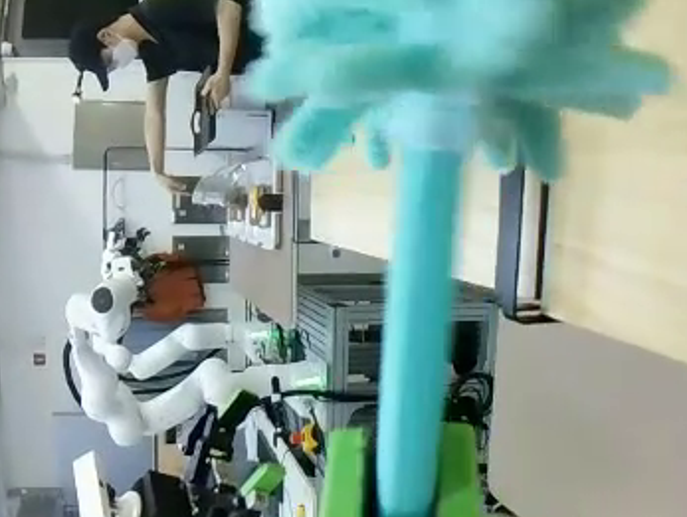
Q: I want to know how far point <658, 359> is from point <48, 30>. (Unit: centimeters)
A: The direct distance between point <658, 359> and point <48, 30> works out to 528.5 centimeters.
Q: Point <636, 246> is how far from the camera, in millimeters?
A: Point <636, 246> appears at a camera distance of 266 millimeters.
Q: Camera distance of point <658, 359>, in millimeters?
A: Point <658, 359> is at a depth of 703 millimeters.
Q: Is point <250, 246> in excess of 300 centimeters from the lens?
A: Nope.
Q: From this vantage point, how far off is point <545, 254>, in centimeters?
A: The distance from the camera to point <545, 254> is 32.5 centimeters.
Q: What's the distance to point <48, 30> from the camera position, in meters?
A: The z-distance from the camera to point <48, 30> is 4.944 meters.
